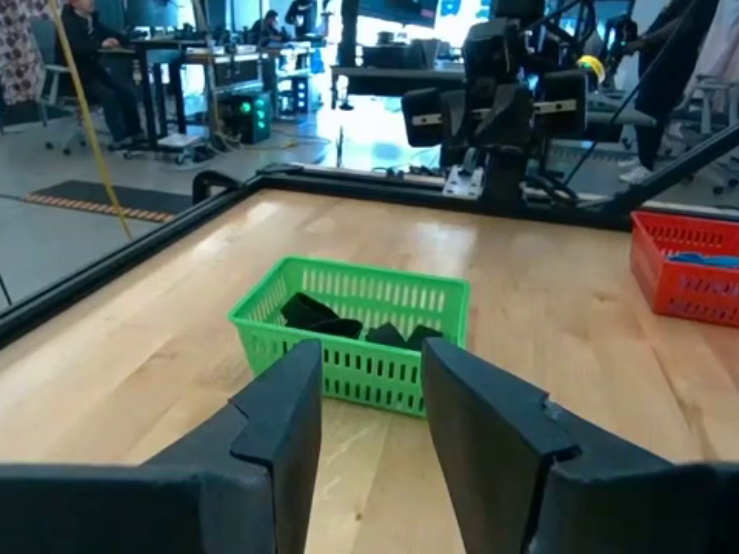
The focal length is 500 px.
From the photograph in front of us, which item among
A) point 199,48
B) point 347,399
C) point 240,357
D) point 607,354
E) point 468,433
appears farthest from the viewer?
point 199,48

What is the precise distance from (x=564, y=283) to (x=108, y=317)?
17.18 inches

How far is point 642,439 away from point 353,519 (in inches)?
7.66

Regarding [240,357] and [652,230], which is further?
[652,230]

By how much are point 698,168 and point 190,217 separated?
630mm

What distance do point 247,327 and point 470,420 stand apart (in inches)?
10.02

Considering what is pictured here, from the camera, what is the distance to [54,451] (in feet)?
0.901

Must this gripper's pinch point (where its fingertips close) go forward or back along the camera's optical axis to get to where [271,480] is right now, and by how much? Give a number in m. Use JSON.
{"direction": "back", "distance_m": 0.054}

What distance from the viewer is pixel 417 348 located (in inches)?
14.21

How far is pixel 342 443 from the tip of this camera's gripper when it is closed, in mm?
209

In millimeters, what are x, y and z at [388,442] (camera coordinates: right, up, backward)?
(11, -101, -307)

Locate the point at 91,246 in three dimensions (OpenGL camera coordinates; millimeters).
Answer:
(-1446, 157, -2468)

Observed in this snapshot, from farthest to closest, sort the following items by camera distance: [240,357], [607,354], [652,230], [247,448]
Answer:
[652,230], [607,354], [240,357], [247,448]

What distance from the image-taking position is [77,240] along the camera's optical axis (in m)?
2.555

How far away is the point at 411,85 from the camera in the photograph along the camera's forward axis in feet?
4.103

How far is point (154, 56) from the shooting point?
3.507 m

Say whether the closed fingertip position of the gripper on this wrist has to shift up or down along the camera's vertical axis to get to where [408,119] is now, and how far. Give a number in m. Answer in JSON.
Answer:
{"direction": "up", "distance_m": 0.200}

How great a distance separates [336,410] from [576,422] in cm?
27.1

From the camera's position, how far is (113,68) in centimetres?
347.9

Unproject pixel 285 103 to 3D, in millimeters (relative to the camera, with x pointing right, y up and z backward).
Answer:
(-734, 1496, -4271)

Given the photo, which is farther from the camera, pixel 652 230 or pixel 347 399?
pixel 652 230

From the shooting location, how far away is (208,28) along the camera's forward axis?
355.8 cm

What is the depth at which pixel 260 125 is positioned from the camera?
3.911 m

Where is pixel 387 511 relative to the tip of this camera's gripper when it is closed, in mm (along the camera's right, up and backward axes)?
(8, -103, -152)

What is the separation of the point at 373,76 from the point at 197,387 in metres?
1.088

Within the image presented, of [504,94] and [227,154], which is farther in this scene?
[227,154]

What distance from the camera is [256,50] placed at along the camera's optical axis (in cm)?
380.0
